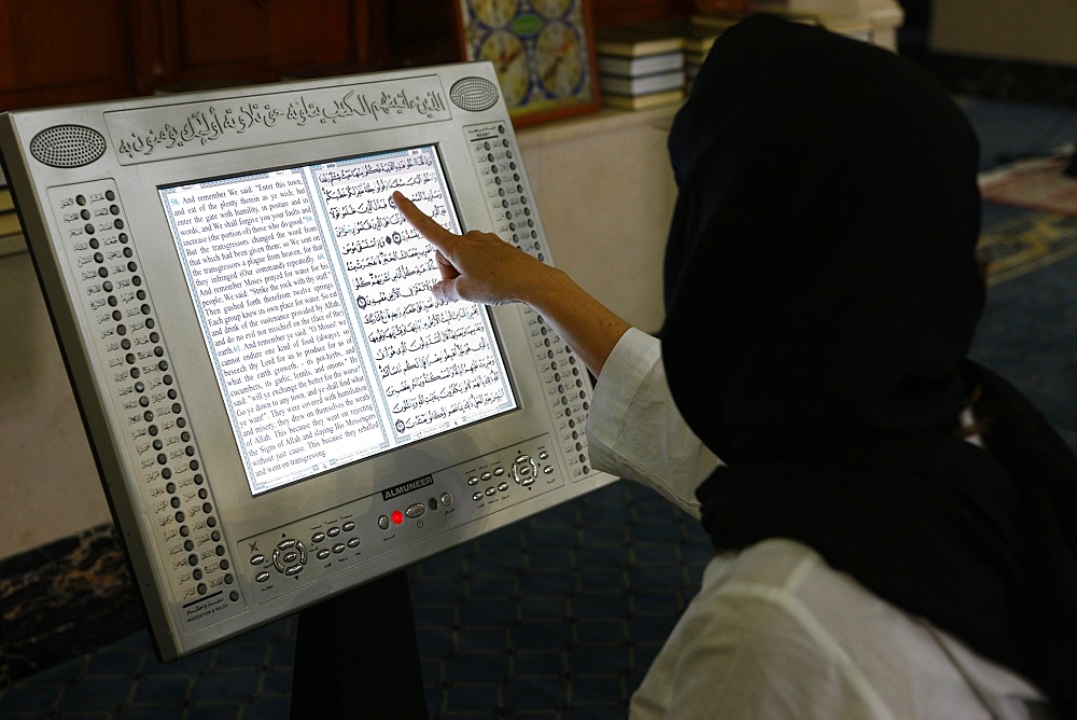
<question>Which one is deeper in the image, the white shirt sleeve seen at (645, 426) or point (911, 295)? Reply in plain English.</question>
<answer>The white shirt sleeve seen at (645, 426) sits farther back.</answer>
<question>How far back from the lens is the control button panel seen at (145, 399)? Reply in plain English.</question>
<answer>About 1.54 metres from the camera.</answer>
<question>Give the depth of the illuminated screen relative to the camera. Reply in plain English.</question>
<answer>About 1.65 metres from the camera.</answer>
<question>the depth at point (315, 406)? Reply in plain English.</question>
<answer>Its depth is about 1.63 metres.</answer>
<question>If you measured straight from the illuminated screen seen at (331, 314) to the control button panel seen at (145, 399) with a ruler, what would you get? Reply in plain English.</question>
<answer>Around 0.21 metres, point to point.</answer>
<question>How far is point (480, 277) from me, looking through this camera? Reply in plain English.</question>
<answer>1.70 metres or so.</answer>
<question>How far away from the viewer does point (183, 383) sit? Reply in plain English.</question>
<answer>1.56 metres, roughly.</answer>
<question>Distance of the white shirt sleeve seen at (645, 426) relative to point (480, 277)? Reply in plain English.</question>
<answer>The distance is about 0.23 metres.</answer>
